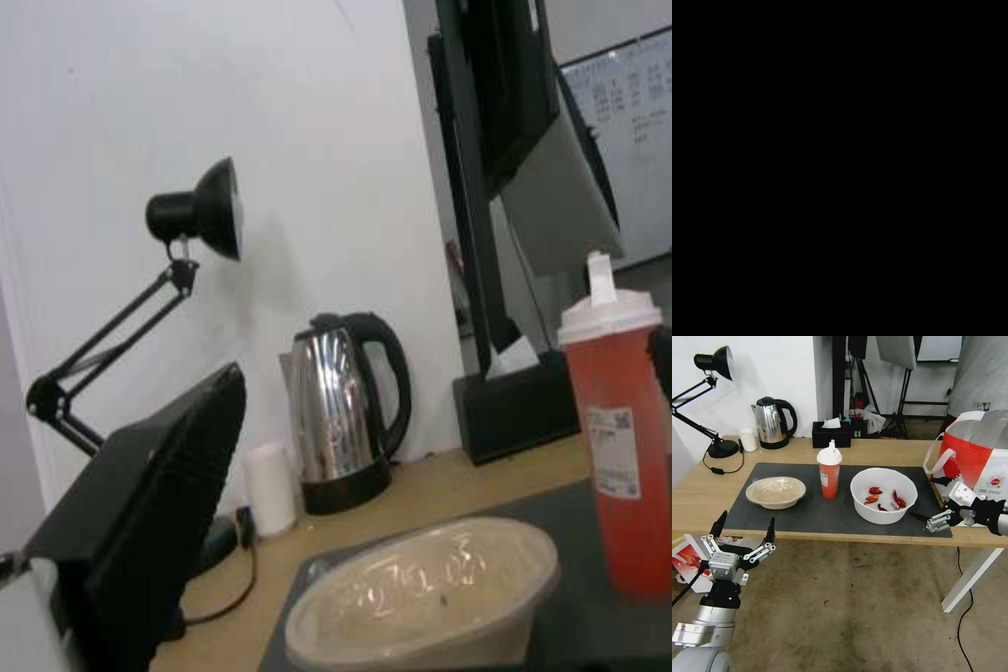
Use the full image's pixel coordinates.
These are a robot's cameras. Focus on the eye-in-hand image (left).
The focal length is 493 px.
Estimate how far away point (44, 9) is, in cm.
92.9
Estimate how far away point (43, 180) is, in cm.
94.5
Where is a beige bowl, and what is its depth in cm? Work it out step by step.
Location: (424, 592)
Opposite edges: (297, 599), (551, 589)
Span in the image = sqrt((551 - 297)^2 + (599 - 589)^2) = 254 px
Real span ≈ 20.5 cm
Distance = focal length * real span / span in the image = 493 * 20.5 / 254 = 39.8 cm
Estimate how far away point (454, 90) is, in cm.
101.5
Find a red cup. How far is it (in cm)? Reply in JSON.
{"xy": [625, 452], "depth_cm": 40.5}
